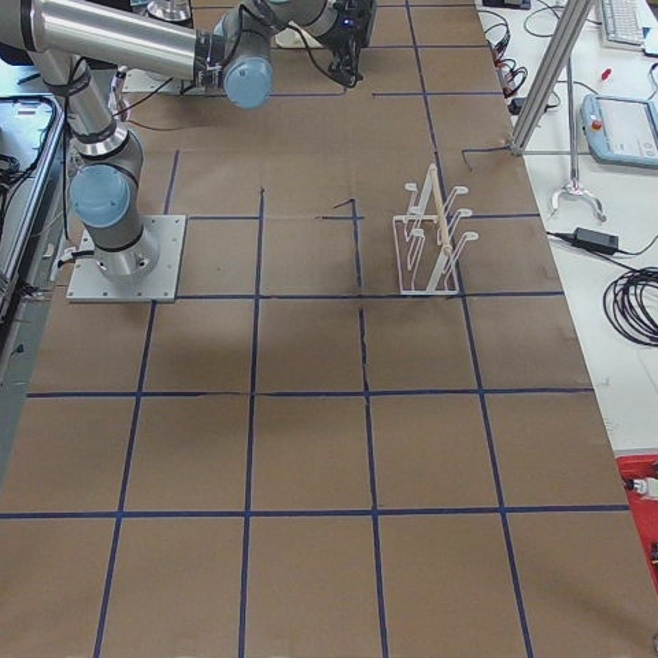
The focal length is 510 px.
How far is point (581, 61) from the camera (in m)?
1.731
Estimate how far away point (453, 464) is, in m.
0.986
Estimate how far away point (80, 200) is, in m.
1.021
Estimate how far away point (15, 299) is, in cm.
204.7
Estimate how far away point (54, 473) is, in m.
0.984
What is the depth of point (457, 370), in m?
1.083
